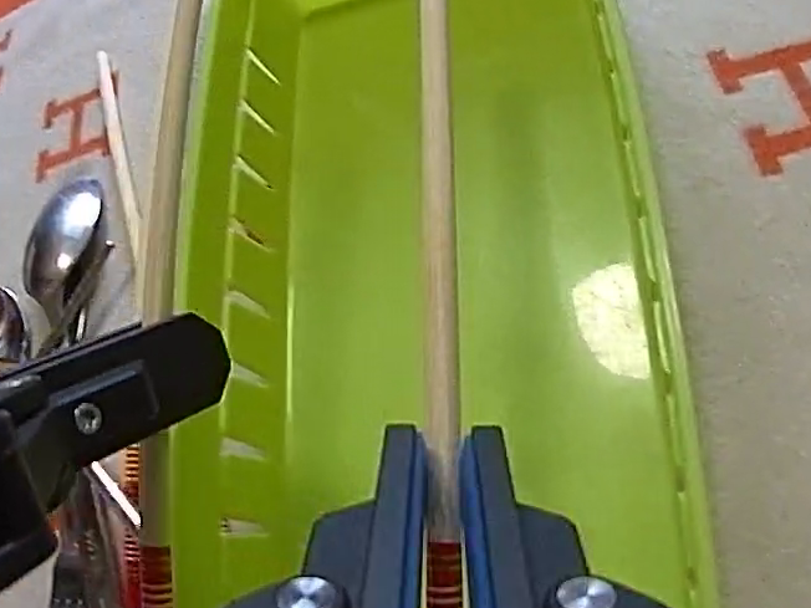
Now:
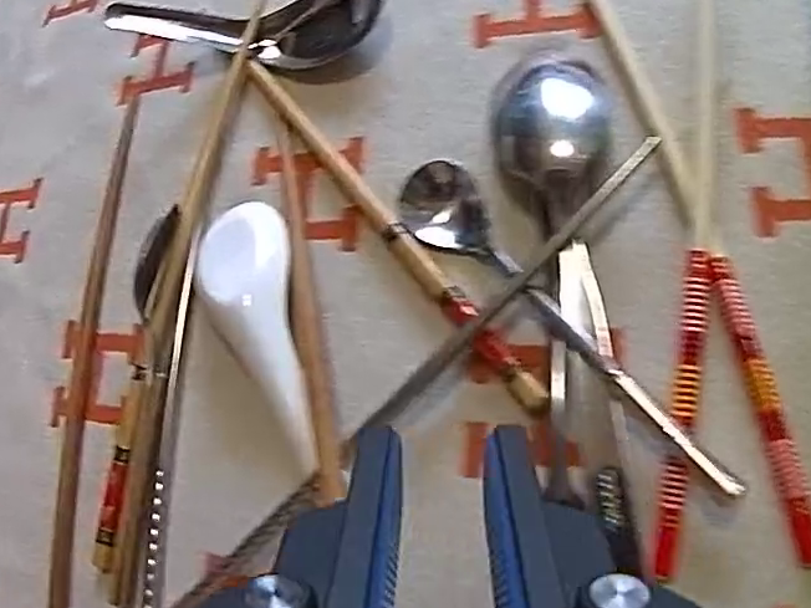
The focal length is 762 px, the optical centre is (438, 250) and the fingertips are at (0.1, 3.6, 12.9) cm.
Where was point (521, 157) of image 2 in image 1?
[35, 276]
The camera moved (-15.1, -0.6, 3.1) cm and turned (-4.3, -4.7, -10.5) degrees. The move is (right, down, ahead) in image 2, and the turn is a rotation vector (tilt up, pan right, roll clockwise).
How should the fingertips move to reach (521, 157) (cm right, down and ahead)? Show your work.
Match in image 1: (35, 276)
Lens distortion: too large to triangulate
Depth by eye ≈ 23.7 cm
Right of the camera = (x − centre x) × depth / focal length = (521 − 438) × 23.7 / 762 = 2.6 cm
Down from the camera = (y − centre y) × depth / focal length = (157 − 250) × 23.7 / 762 = -2.9 cm
Offset = (right, down, depth) − fingertips = (2.6, -2.9, 23.7) − (0.1, 3.6, 12.9) = (2.5, -6.5, 10.8) cm
If I closed now, would that point be between the fingertips? no
